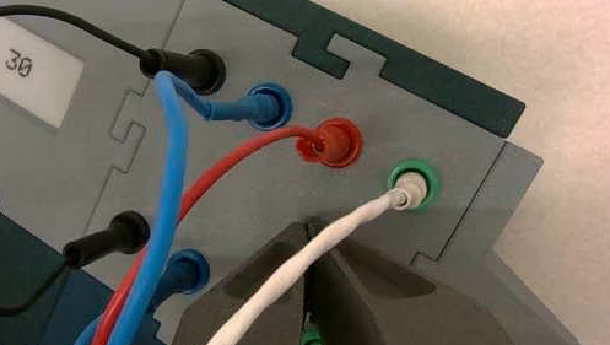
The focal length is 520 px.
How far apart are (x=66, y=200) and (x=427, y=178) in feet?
0.378

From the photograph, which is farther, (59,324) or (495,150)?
(59,324)

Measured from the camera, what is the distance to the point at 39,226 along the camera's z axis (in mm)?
173

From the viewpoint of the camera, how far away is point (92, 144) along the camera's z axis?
165mm

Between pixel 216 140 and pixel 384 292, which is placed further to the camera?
pixel 216 140

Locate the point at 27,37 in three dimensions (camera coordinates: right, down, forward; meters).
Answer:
(-0.093, -0.045, 0.167)

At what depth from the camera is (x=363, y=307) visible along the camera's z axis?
90mm

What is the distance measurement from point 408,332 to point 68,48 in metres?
0.140

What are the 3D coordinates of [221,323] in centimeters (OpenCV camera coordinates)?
(-1.2, 2.2, 7.7)

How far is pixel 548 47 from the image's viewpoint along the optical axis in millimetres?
144

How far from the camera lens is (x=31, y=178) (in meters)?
0.172

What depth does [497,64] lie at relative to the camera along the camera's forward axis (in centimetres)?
14.7

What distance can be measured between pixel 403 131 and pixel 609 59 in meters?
0.058

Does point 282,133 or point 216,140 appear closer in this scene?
point 282,133

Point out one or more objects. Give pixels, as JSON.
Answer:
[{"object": "plugged wires", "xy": [169, 172]}, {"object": "white wire", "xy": [269, 296]}]

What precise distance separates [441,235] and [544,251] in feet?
0.106

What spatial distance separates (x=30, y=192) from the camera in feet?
0.567

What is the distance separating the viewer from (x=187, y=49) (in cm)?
15.2
